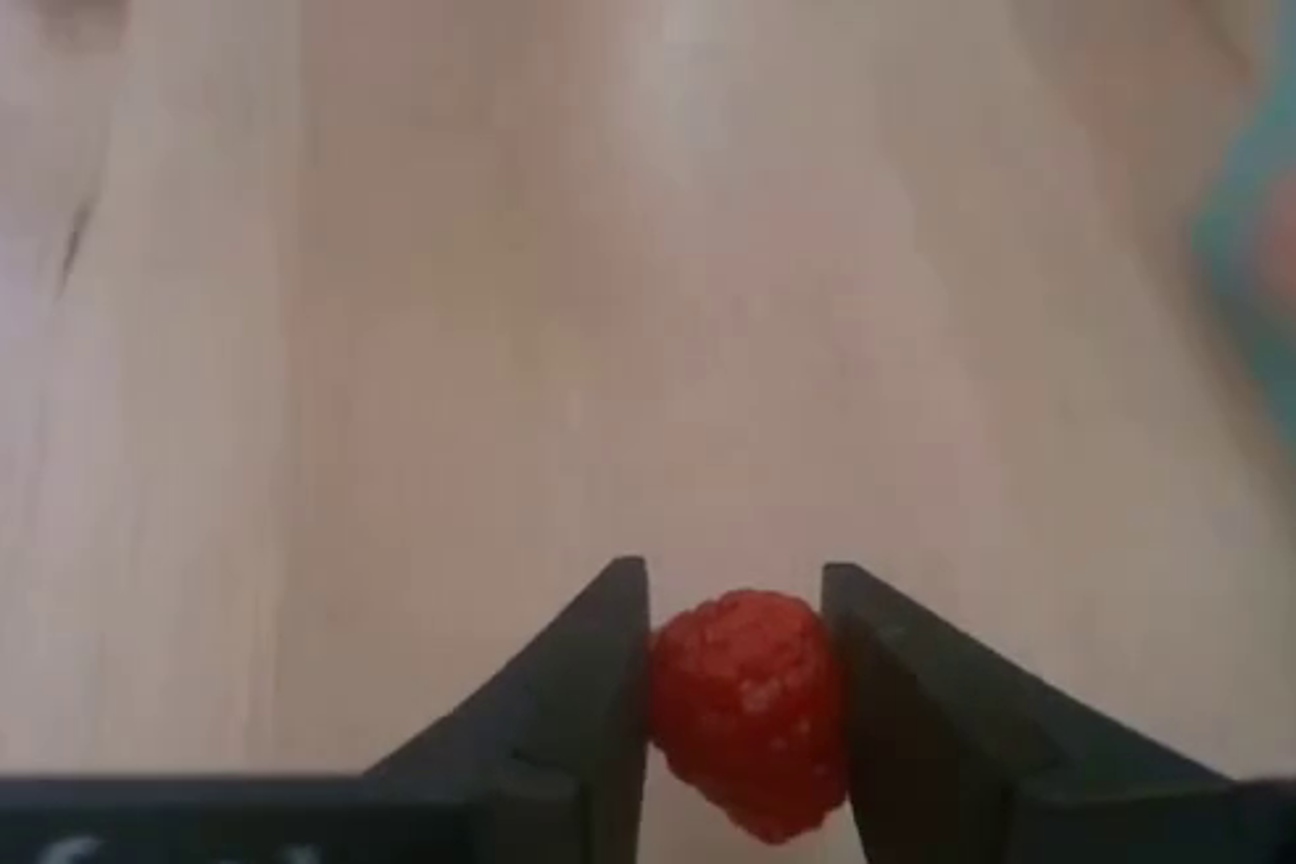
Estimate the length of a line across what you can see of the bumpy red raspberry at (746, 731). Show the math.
True span ≈ 2.8 cm
Edge pixels: (737, 590), (754, 835)
Apparent span = √((754 - 737)² + (835 - 590)²) = 246 px
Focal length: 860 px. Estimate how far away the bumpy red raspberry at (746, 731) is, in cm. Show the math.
Distance = focal length × true span / apparent span = 860 × 2.8 / 246 = 9.8 cm
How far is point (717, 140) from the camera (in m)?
0.208
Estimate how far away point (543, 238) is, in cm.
19.5
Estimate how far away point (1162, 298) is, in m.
0.184
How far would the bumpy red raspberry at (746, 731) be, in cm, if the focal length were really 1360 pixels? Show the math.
Distance = focal length × true span / apparent span = 1360 × 2.8 / 246 = 15.5 cm
